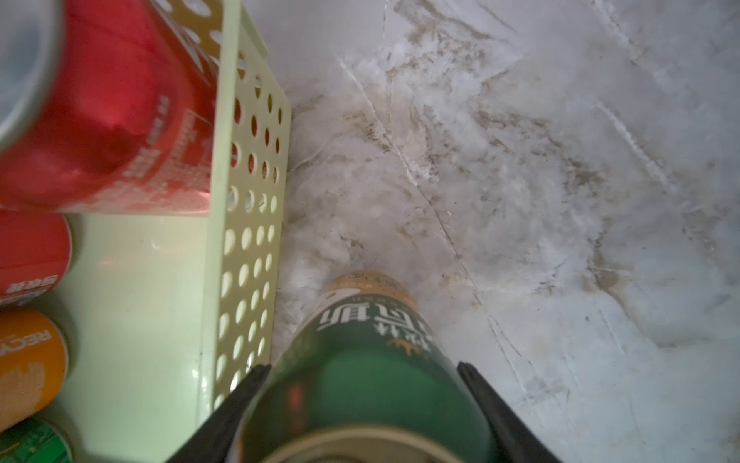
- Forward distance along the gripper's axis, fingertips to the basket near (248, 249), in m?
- 0.030 m.
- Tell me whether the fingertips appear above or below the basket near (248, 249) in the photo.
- Below.
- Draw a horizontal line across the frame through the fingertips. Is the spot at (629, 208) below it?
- No.
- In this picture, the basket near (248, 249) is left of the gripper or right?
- Left.
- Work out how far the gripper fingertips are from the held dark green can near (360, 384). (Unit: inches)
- 1.7 in.
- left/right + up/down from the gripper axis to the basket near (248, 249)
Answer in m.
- 0.049 m to the left, then 0.034 m up.
